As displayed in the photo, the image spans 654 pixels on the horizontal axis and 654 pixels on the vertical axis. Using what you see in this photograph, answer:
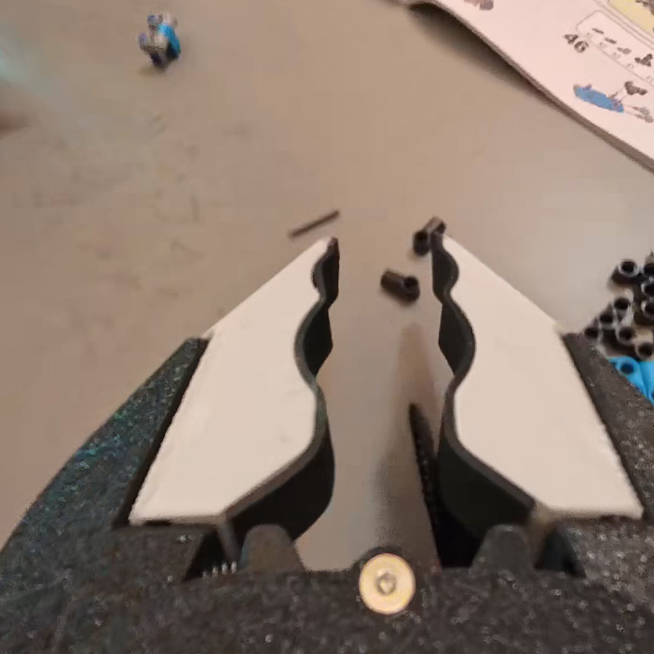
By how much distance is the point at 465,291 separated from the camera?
0.337 ft

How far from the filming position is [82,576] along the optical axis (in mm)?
64

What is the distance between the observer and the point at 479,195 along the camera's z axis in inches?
7.47

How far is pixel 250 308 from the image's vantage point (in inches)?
4.14

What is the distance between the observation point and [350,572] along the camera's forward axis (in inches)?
2.19

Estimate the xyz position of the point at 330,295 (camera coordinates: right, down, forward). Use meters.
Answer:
(0.002, -0.010, 0.128)

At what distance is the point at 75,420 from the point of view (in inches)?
7.73

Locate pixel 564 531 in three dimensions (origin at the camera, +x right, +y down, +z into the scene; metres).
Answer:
(0.032, 0.026, 0.060)

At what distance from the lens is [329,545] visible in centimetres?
15.9

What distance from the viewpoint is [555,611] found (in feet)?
0.16

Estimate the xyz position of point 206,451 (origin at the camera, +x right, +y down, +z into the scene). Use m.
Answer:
(-0.017, 0.018, 0.076)

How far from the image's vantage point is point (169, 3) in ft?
0.93
